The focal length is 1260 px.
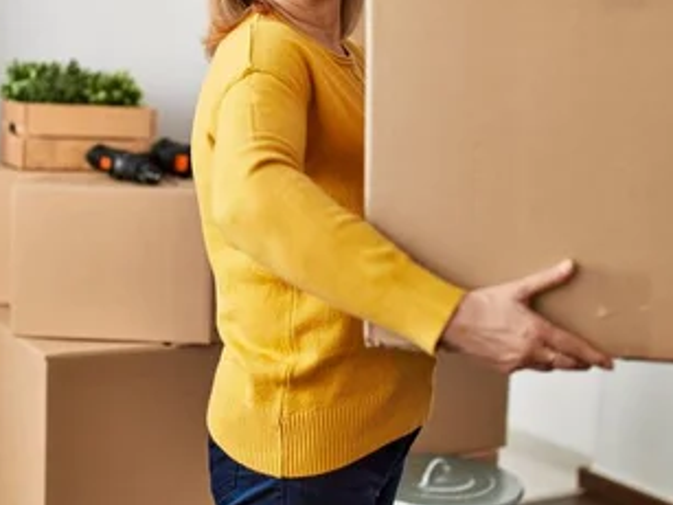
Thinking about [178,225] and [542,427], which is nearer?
[178,225]

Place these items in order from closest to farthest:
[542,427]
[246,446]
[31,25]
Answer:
[246,446]
[31,25]
[542,427]

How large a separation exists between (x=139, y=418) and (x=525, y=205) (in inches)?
48.8

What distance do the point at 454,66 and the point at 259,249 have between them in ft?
0.85

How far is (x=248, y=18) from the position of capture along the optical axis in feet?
4.53

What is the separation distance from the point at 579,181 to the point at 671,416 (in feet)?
8.55

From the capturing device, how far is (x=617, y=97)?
3.96ft

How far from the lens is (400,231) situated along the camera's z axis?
4.09 ft

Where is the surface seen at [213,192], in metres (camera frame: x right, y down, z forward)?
(-0.12, -0.06, 1.24)

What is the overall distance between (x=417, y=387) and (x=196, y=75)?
1.70m

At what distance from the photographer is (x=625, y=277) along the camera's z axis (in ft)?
3.99

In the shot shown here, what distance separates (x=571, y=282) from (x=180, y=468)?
50.8 inches

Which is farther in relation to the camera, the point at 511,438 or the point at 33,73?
the point at 511,438

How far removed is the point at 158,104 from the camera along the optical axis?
9.68 feet

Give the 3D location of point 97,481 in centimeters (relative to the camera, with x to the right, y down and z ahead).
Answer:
(-43, 41, 226)

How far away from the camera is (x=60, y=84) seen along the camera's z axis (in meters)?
2.56

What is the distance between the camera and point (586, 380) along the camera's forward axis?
165 inches

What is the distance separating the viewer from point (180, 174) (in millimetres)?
2431

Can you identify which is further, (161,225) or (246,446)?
(161,225)

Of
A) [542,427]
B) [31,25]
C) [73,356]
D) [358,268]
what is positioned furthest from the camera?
[542,427]

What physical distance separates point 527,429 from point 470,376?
71.4 inches

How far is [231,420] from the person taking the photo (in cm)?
142

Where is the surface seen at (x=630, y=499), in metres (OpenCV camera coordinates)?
(0.87, 0.73, 3.78)
